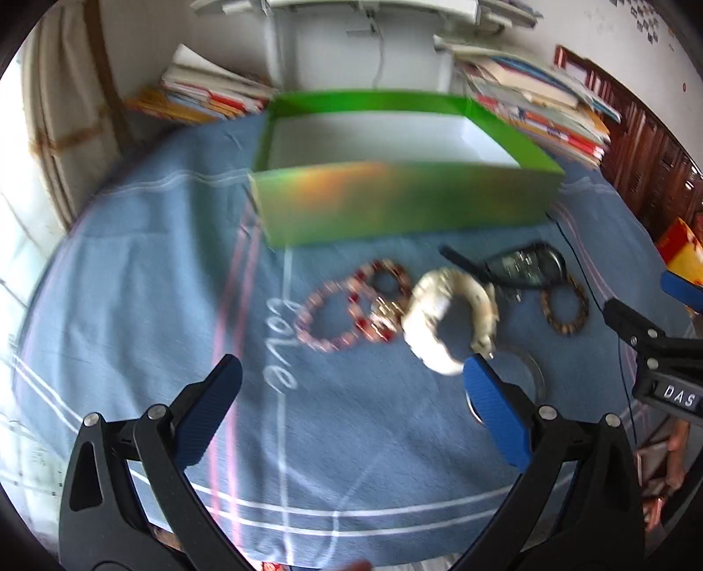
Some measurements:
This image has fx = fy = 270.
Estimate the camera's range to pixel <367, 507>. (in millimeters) 111 millimeters
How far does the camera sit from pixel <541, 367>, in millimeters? 156 millimeters
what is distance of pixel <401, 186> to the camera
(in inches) 7.2 inches
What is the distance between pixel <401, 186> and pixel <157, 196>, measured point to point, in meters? 0.311 meters
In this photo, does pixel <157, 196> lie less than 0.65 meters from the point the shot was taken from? Yes
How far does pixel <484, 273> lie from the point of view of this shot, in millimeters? 201 millimeters
